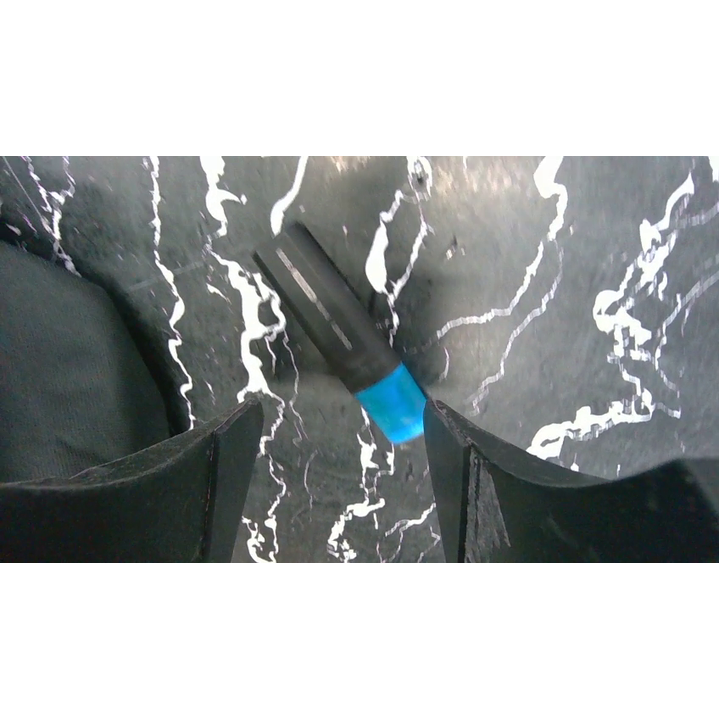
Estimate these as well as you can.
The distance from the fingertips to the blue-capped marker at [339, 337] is 28 mm.
